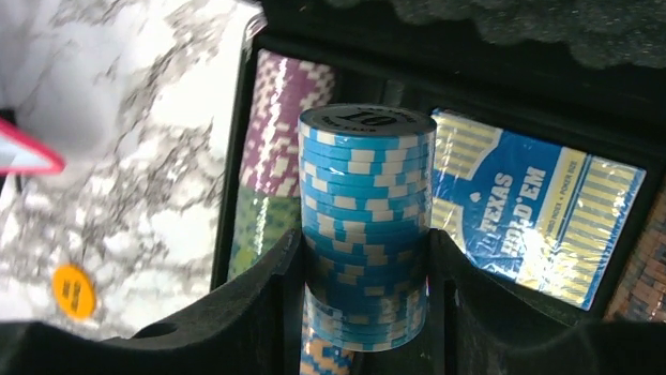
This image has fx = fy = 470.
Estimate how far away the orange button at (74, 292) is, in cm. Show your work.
True span ≈ 4.9 cm
Edges: (61, 266), (87, 318)
Span in the image = sqrt((87 - 61)^2 + (318 - 266)^2) = 58 px
Depth = focal length * true span / span in the image = 470 * 4.9 / 58 = 39.7 cm
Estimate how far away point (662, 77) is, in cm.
15.9
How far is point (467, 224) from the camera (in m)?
0.212
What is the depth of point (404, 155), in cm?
12.0
